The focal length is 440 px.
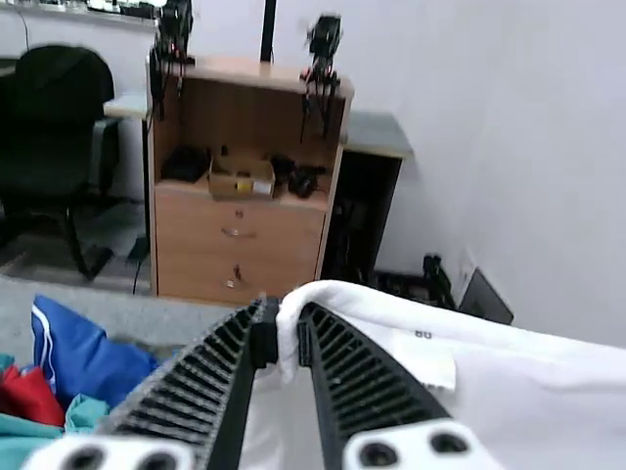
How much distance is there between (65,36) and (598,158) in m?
1.956

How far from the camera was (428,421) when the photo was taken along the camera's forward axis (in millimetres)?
82

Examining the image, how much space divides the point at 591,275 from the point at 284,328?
3.661 feet

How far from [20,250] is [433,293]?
1775 millimetres

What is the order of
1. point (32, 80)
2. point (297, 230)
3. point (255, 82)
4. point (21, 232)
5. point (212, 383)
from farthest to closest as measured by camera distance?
point (21, 232), point (32, 80), point (297, 230), point (255, 82), point (212, 383)

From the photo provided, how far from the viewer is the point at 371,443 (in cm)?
7.3

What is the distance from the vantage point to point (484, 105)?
1617 mm

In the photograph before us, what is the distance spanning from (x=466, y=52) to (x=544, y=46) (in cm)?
35.6

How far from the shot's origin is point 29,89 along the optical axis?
5.961 ft

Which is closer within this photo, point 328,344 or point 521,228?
point 328,344

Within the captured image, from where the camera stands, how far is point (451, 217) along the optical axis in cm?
181.0

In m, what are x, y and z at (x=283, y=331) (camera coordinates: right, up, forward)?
(-0.005, -0.028, 0.122)

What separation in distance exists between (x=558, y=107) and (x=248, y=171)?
87.3 centimetres

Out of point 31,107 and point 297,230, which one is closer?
point 297,230

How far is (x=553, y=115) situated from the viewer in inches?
47.26

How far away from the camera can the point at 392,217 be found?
1.865 meters

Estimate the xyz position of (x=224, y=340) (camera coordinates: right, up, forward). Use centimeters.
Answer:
(-1.9, -2.7, 11.0)

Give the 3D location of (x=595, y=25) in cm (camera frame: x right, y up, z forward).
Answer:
(70.1, 48.6, 105.6)

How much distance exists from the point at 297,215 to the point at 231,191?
20.2cm

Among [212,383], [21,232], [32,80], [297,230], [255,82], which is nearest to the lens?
[212,383]

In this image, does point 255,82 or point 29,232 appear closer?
point 255,82

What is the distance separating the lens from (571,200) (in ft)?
3.617

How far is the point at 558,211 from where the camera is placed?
45.30 inches
